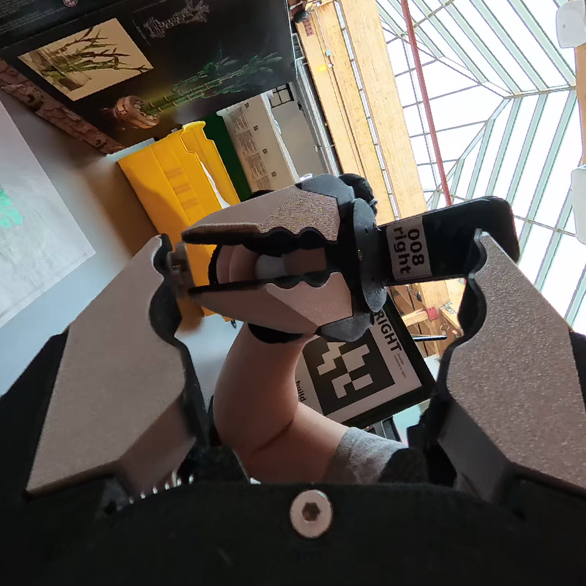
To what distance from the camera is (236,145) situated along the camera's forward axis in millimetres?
829

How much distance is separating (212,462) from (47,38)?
36.8 cm

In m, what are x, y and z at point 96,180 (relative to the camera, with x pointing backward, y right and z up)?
(-0.424, -0.221, 0.132)

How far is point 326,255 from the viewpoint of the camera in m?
0.212

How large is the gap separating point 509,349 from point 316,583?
5.8 cm

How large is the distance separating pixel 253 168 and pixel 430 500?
845 millimetres

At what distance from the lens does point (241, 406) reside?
428 millimetres

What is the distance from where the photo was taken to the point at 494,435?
63mm

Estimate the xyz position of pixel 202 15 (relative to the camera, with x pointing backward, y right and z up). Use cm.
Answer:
(-30.8, -7.9, 24.8)

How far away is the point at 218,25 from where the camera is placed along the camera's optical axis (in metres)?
0.323

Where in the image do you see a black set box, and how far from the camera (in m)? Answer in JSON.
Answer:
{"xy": [131, 12], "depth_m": 0.286}

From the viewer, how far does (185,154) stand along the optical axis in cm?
48.7

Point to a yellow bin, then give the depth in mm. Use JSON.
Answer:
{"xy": [179, 196], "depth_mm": 515}

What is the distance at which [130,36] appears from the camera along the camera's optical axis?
1.009 ft

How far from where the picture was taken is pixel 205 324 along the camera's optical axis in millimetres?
609
